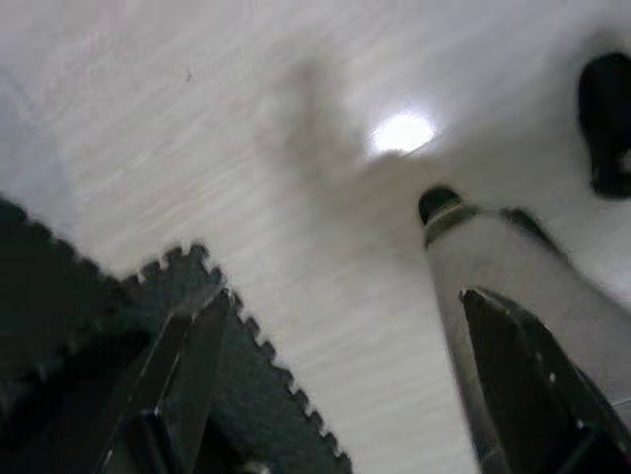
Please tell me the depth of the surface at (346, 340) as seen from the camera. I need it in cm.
about 61.3 cm

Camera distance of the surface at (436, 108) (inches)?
about 19.6 in

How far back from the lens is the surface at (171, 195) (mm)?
about 572 mm

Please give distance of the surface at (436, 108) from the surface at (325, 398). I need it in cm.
about 46.9 cm

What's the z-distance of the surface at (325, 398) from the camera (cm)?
about 65.5 cm

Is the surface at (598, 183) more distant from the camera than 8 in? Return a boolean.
true

